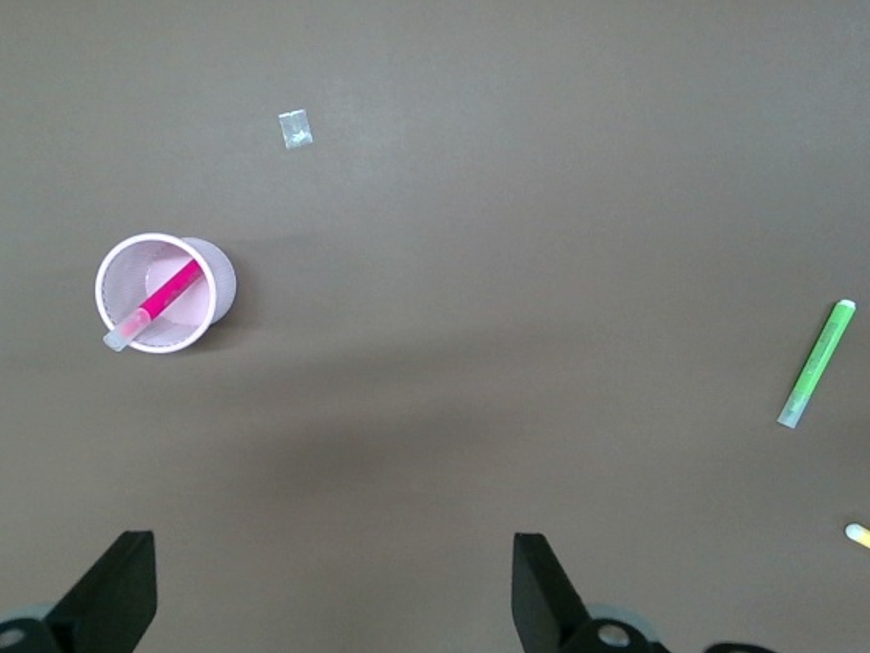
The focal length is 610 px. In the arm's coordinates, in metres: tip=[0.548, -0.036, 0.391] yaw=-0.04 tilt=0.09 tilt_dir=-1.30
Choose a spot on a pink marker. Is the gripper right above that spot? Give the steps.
Pink marker: at (117, 338)
Spot straight below the gripper: (352, 312)
Offset right in the picture ≈ -0.173 m
Offset up in the picture ≈ 0.001 m
Picture right, in the arm's axes = (cos(yaw), sin(yaw)) = (cos(-0.04), sin(-0.04)) = (0.999, -0.040)
Picture up, in the arm's axes = (-sin(yaw), cos(yaw)) = (0.040, 0.999)
Move = offset right × picture right + offset up × picture up = -0.173 × (0.999, -0.040) + 0.001 × (0.040, 0.999) = (-0.173, 0.008) m
Goal = tip + move = (0.548, -0.036) + (-0.173, 0.008) = (0.375, -0.028) m
Distance to move = √((-0.173)² + 0.008²) = 0.173 m
Lined up (within 0.02 m)? 0.173 ≥ 0.02, so no
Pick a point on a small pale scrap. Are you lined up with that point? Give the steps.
Small pale scrap: at (295, 127)
Spot straight below the gripper: (352, 312)
Offset right in the picture ≈ -0.046 m
Offset up in the picture ≈ 0.165 m
Picture right, in the arm's axes = (cos(yaw), sin(yaw)) = (cos(-0.04), sin(-0.04)) = (0.999, -0.040)
Picture up, in the arm's axes = (-sin(yaw), cos(yaw)) = (0.040, 0.999)
Move = offset right × picture right + offset up × picture up = -0.046 × (0.999, -0.040) + 0.165 × (0.040, 0.999) = (-0.039, 0.167) m
Goal = tip + move = (0.548, -0.036) + (-0.039, 0.167) = (0.509, 0.131) m
Distance to move = √((-0.039)² + 0.167²) = 0.171 m
Lined up (within 0.02 m)? 0.171 ≥ 0.02, so no
